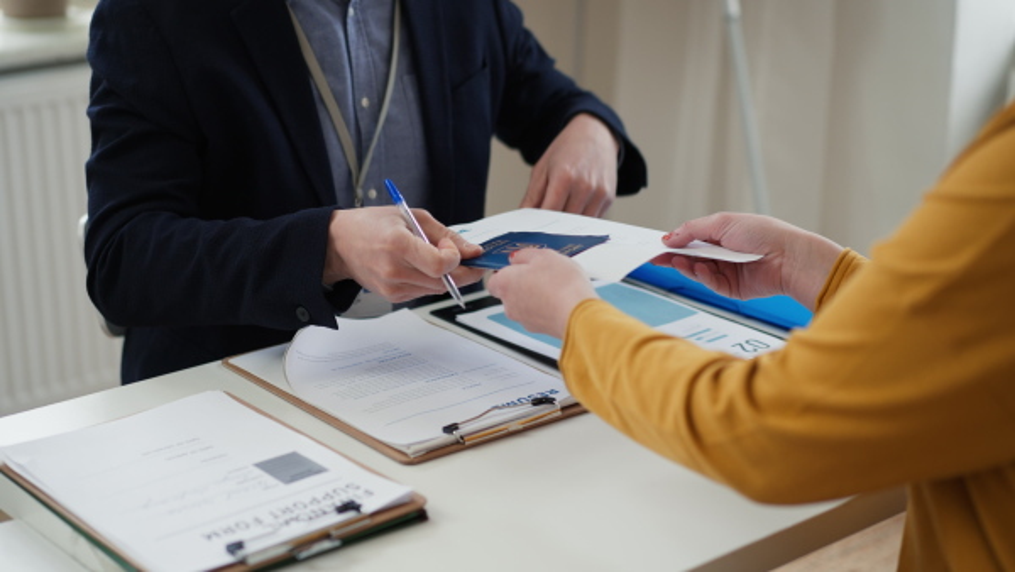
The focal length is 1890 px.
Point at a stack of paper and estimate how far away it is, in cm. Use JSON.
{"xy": [411, 381], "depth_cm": 175.6}
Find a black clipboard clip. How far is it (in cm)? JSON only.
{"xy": [301, 547], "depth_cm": 146.3}
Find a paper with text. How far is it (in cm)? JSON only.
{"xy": [647, 313], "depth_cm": 192.2}
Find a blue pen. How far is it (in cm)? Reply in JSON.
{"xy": [420, 234], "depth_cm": 173.7}
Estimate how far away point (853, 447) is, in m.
1.28
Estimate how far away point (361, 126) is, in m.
2.07
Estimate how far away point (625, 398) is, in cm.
138.6
